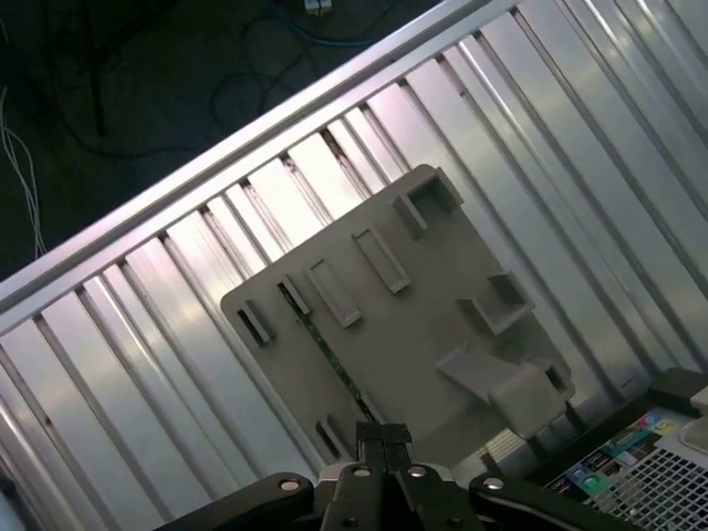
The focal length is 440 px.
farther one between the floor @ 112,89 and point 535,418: floor @ 112,89
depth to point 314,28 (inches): 46.5
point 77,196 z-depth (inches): 44.9
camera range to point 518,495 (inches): 4.1
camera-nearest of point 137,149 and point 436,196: point 436,196
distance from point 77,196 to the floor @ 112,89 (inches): 11.8
